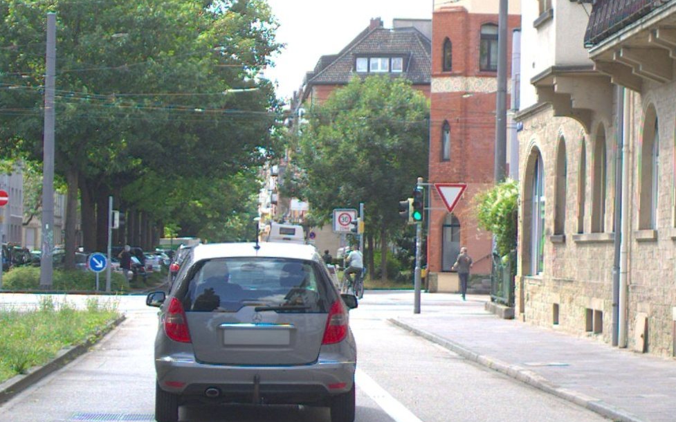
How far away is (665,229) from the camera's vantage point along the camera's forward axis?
119 feet

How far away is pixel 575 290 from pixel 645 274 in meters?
8.73

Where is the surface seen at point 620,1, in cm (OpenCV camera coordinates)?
(429, -316, 3618)

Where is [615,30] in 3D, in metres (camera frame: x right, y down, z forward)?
(4.21, -2.72, 36.16)

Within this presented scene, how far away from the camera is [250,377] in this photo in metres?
19.8

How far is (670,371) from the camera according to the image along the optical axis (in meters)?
30.0

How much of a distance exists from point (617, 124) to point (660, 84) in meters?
4.86

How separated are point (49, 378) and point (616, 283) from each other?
16.8 meters

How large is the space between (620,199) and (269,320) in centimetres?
2256

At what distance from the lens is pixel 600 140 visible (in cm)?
4363

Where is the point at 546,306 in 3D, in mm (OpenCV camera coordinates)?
(4526, 2054, 51651)

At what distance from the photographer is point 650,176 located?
123 ft

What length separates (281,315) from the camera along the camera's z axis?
19.9 m

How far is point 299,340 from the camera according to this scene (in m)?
19.9

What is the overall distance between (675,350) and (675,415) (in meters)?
12.4

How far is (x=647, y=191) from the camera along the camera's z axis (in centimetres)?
3750

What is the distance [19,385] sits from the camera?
24118 millimetres

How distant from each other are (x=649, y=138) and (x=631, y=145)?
2213 mm
